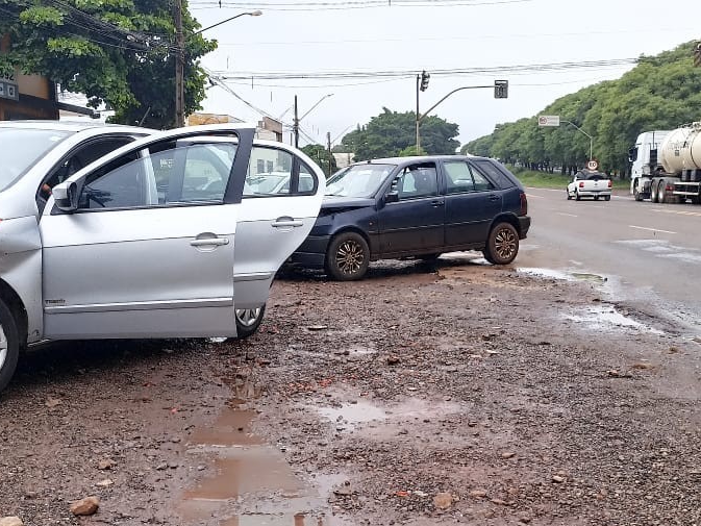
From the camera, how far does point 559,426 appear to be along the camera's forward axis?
15.9ft

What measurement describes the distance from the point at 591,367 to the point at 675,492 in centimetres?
242

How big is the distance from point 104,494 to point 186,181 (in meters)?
2.67

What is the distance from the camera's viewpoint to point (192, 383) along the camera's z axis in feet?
19.0

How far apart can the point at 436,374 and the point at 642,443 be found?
1767mm

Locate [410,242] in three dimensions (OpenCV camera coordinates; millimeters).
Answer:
(777, -268, 11661)

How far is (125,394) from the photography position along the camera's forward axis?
5467 millimetres

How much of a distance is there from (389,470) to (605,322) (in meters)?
4.50

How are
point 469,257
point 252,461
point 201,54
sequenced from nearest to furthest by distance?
point 252,461 < point 469,257 < point 201,54

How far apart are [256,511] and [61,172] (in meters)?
3.00

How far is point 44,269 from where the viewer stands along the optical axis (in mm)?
5336

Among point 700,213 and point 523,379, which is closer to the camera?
point 523,379

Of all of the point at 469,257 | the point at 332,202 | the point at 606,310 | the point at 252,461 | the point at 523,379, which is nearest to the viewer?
the point at 252,461

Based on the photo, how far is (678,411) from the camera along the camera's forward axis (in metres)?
5.13

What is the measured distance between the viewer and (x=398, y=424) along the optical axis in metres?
4.91

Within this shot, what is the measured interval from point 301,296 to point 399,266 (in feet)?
11.0

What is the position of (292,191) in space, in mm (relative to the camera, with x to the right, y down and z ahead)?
(-446, -550, 6947)

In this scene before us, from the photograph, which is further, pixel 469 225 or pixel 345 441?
pixel 469 225

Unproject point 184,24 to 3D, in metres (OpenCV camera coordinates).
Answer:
(-6.24, -8.99, 34.24)

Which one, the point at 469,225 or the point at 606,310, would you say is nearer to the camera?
the point at 606,310

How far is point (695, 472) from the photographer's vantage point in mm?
4115

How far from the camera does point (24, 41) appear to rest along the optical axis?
91.4 ft

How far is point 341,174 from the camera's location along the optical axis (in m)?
12.8
